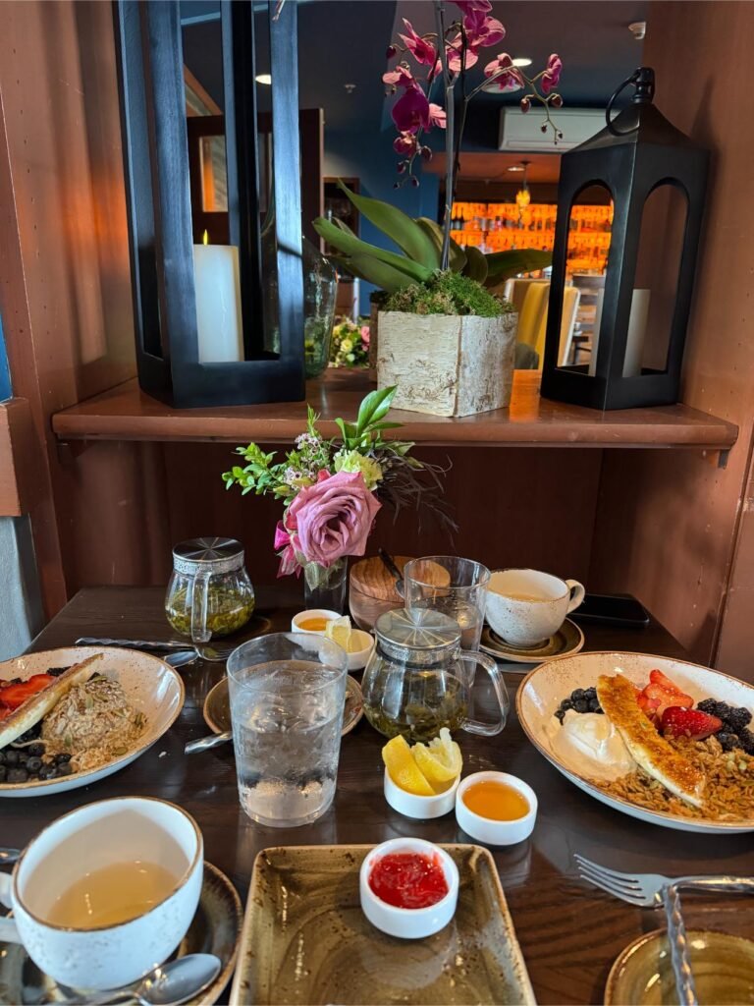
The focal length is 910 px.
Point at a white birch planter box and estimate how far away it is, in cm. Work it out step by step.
Location: (447, 362)
Edge pixels: (377, 357), (512, 367)
Size in the image = sqrt((512 - 377)^2 + (367 - 357)^2) = 135 px
Physical size ≈ 14.8 cm
Depth = focal length * physical size / size in the image = 910 * 14.8 / 135 = 99.8 cm
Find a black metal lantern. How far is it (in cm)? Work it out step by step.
Location: (635, 259)
Edge pixels: (609, 408), (651, 70)
Size in the image = sqrt((651 - 609)^2 + (408 - 70)^2) = 341 px
Physical size ≈ 39.0 cm
Depth = focal length * physical size / size in the image = 910 * 39.0 / 341 = 104.1 cm
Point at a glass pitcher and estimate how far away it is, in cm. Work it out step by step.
Location: (425, 678)
Edge pixels: (374, 628), (492, 735)
Size in the image = sqrt((492 - 374)^2 + (735 - 628)^2) = 159 px
Physical size ≈ 13.1 cm
Depth = focal length * physical size / size in the image = 910 * 13.1 / 159 = 75.0 cm
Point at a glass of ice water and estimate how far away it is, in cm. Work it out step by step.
Location: (288, 725)
Edge pixels: (284, 826), (290, 633)
Size in the image = sqrt((290 - 284)^2 + (826 - 633)^2) = 193 px
Physical size ≈ 14.6 cm
Depth = focal length * physical size / size in the image = 910 * 14.6 / 193 = 68.8 cm
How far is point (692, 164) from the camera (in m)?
0.99
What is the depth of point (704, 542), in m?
1.06
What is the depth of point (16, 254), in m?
0.91
